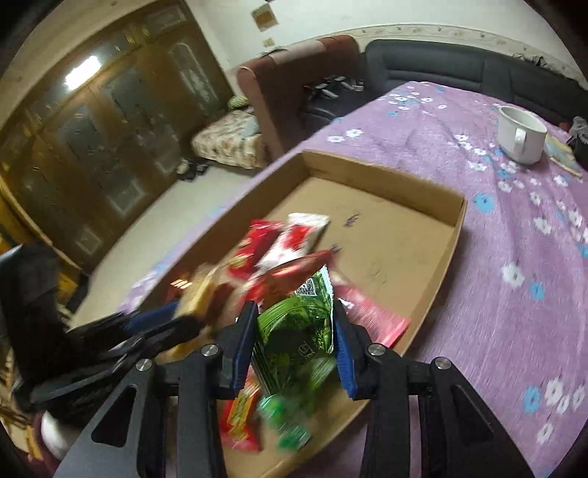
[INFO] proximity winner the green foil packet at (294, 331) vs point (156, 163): The green foil packet at (294, 331).
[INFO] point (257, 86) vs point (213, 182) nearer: Point (257, 86).
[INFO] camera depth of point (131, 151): 6.9 feet.
